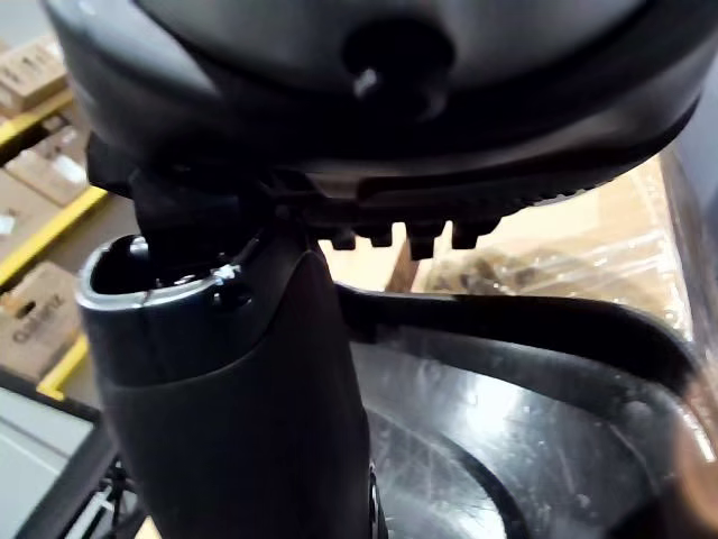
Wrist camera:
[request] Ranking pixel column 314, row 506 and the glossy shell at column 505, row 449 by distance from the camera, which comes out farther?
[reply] glossy shell at column 505, row 449
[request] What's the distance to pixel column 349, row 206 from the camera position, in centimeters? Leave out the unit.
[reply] 7.0
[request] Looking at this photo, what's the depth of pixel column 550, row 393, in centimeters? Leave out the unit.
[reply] 10.1
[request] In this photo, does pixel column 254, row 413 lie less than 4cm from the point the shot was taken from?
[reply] No
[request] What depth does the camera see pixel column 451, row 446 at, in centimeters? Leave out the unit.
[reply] 13.0
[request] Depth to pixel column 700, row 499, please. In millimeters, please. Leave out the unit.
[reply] 92
